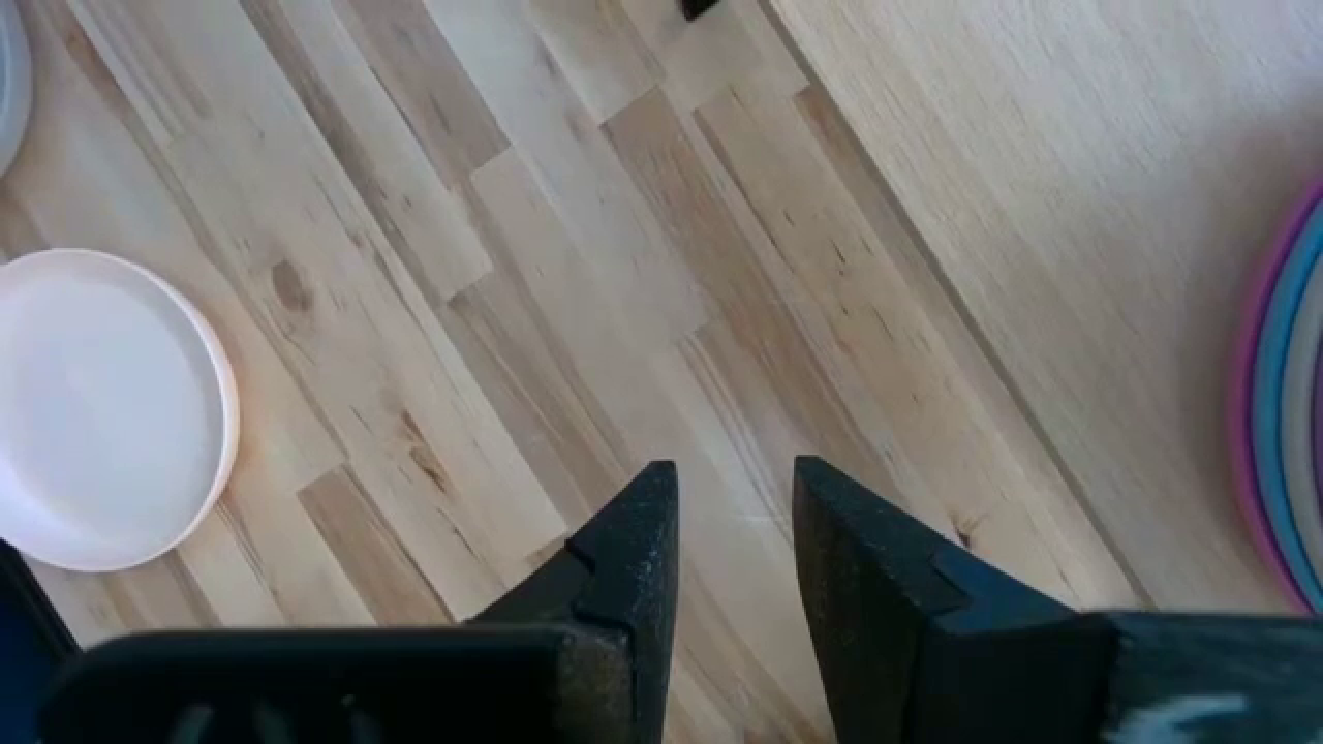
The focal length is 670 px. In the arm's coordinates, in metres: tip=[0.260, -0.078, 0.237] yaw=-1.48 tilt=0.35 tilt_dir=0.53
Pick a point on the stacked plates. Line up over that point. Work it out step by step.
Stacked plates: at (1286, 393)
Going straight down, the gripper lands at: (769, 389)
Error right in the image ≈ 0.122 m
Error up in the image ≈ 0.012 m
Image right, in the arm's axes = (cos(yaw), sin(yaw)) = (cos(-1.48), sin(-1.48)) = (0.091, -0.996)
Image up, in the arm's axes = (-sin(yaw), cos(yaw)) = (0.996, 0.091)
Move = error right · image right + error up · image up = 0.122 · (0.091, -0.996) + 0.012 · (0.996, 0.091) = (0.023, -0.120) m
New position = tip + move = (0.260, -0.078) + (0.023, -0.120) = (0.283, -0.198) m
Length of the move = √(0.023² + (-0.120)²) = 0.122 m
Lined up before the move (within 0.02 m)? 0.122 ≥ 0.02, so no
